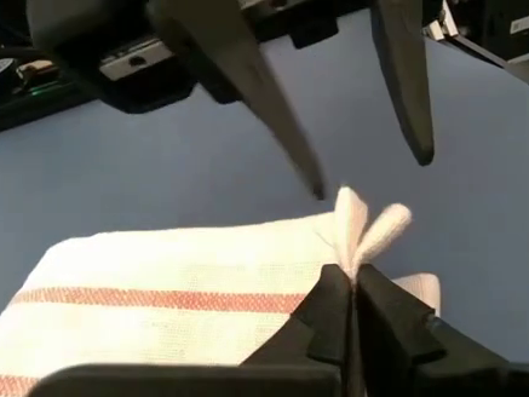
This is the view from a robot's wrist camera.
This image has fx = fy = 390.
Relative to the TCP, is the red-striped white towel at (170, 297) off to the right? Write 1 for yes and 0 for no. 0
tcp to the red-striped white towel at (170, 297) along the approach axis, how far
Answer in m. 0.038 meters more.
